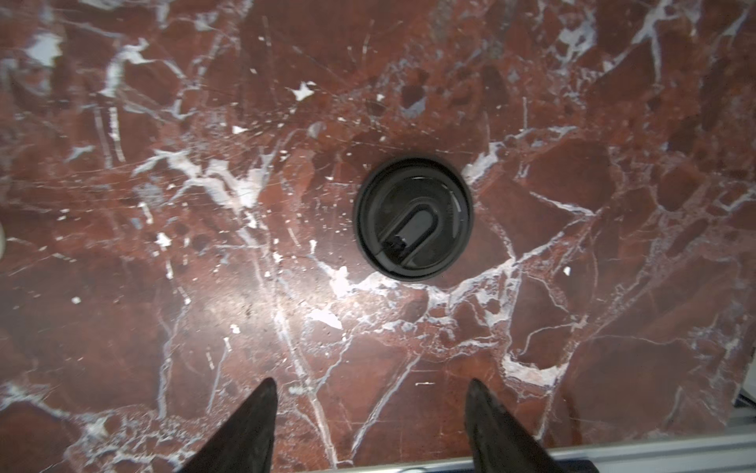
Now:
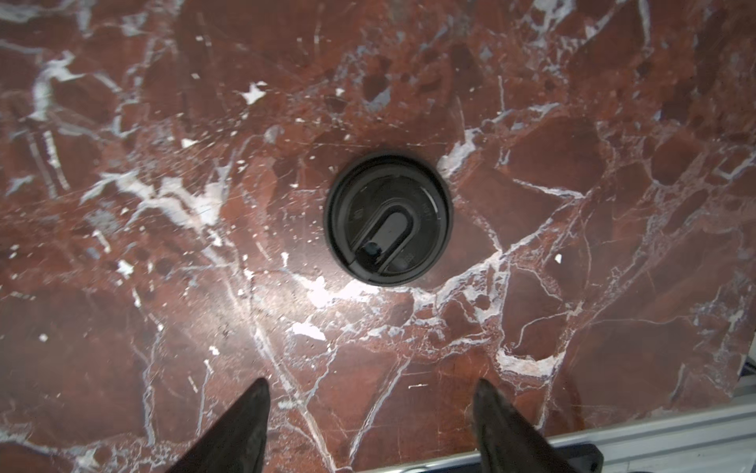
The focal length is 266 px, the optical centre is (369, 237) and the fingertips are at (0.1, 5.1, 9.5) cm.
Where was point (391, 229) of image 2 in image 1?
[417, 226]
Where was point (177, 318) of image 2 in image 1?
[205, 293]
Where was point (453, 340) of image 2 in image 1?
[462, 341]
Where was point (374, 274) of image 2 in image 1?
[397, 266]
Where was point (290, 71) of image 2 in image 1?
[338, 75]
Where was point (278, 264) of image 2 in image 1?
[305, 250]
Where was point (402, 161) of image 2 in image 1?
[431, 165]
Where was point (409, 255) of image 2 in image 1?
[430, 252]
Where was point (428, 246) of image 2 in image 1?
[449, 245]
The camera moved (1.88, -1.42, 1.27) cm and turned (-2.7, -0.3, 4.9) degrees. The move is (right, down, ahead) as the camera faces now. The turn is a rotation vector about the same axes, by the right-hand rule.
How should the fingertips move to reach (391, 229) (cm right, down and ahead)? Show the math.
Same point in image 1: (417, 226)
Lens distortion: small
Without the rotation = (417, 226) rotated by (2.7, 0.3, -4.9) degrees = (417, 209)
Disparity in x = 417 - 391 = 26 px
Pixels from centre = 417 - 369 = 48 px
Depth = (focal length * move right - pixels from centre * move ahead) / disparity = (266 * 1.88 - 48 * 1.27) / 26 = (500.08 - 60.96) / 26 = 439.12 / 26 = 16.9 cm
Right of the camera = (x - centre x) * depth / focal length = (391 - 369) * 16.9 / 266 = 1.4 cm
Down from the camera = (y - centre y) * depth / focal length = (229 - 237) * 16.9 / 266 = -0.5 cm
From the fingertips = (right, down, depth) - fingertips = (1.4, -0.5, 16.9) - (0.1, 5.1, 9.5) = (1.3, -5.6, 7.4) cm
Would the fingertips close on that exact spot? no
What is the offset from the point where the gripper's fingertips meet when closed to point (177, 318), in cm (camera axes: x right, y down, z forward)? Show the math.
Same point in image 1: (205, 293)
Lens distortion: small
Without the rotation = (205, 293) rotated by (2.7, 0.3, -4.9) degrees = (213, 293)
Disparity in x = 213 - 177 = 36 px
Pixels from centre = 213 - 369 = -156 px
Depth = (focal length * move right - pixels from centre * move ahead) / disparity = (266 * 1.88 - (-156) * 1.27) / 36 = (500.08 - (-198.12)) / 36 = 698.2 / 36 = 19.4 cm
Right of the camera ~ -14.0 cm
Down from the camera ~ 5.5 cm
From the fingertips = (right, down, depth) - fingertips = (-14.0, 5.5, 19.4) - (0.1, 5.1, 9.5) = (-14.1, 0.4, 9.9) cm
Would the fingertips close on that exact spot? no
